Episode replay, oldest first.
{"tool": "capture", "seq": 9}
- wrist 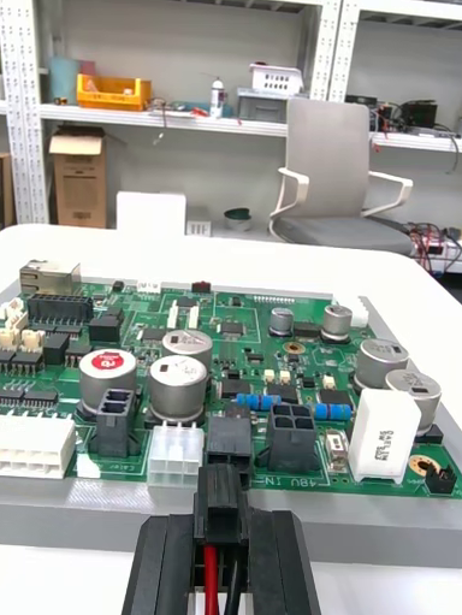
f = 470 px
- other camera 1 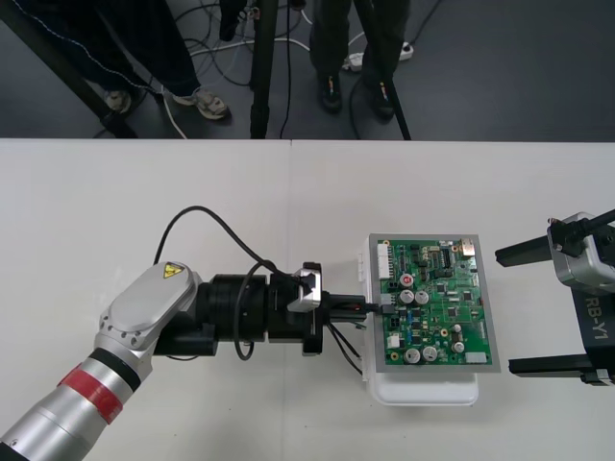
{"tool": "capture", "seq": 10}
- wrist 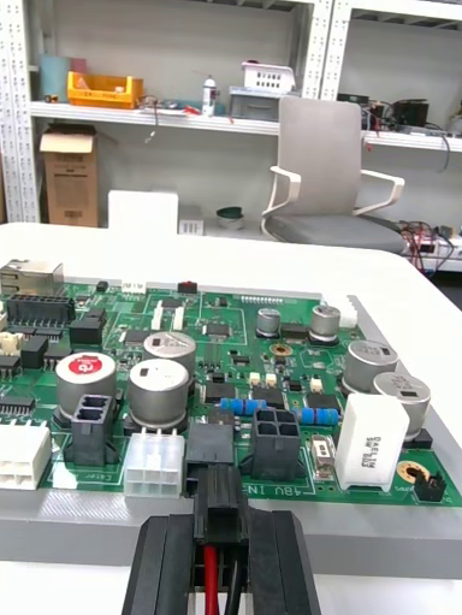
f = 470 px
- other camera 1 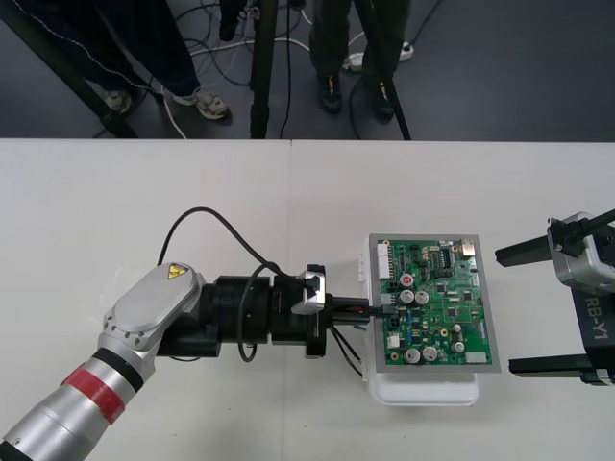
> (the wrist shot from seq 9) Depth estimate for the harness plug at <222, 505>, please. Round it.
The scene depth at the harness plug at <222, 505> is 0.1m.
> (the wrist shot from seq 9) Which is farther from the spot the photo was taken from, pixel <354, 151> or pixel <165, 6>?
Out of pixel <354, 151> and pixel <165, 6>, the one further from the camera is pixel <165, 6>.
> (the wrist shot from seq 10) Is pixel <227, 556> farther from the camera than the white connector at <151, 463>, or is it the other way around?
Of pixel <227, 556> and the white connector at <151, 463>, the one farther from the camera is the white connector at <151, 463>.
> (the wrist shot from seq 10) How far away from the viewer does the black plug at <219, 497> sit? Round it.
The black plug at <219, 497> is at a depth of 0.1m.
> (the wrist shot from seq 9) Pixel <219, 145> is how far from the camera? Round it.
The scene depth at pixel <219, 145> is 2.8m.
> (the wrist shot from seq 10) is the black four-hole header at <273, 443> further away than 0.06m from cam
yes
